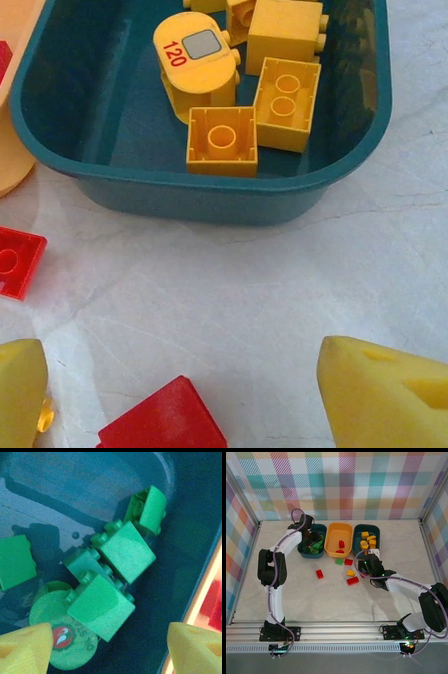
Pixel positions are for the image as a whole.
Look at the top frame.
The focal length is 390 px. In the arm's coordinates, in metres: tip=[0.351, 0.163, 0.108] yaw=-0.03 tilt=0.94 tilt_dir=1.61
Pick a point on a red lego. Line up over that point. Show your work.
Red lego: at (164, 426)
Spot straight below the gripper: (200, 384)
Gap right in the image ≈ -0.012 m
Gap up in the image ≈ -0.016 m
Image right, in the arm's axes = (cos(yaw), sin(yaw)) = (cos(-0.03), sin(-0.03)) = (1.000, -0.030)
Image up, in the arm's axes = (-sin(yaw), cos(yaw)) = (0.030, 1.000)
Move = gap right * image right + gap up * image up = -0.012 * (1.000, -0.030) + (-0.016) * (0.030, 1.000) = (-0.012, -0.016) m
New position = tip + move = (0.351, 0.163) + (-0.012, -0.016) = (0.339, 0.147) m
Length of the move = sqrt((-0.012)^2 + (-0.016)^2) = 0.02000 m
Lined up to begin with (within 0.02 m)? 0.02000 >= 0.02, so no
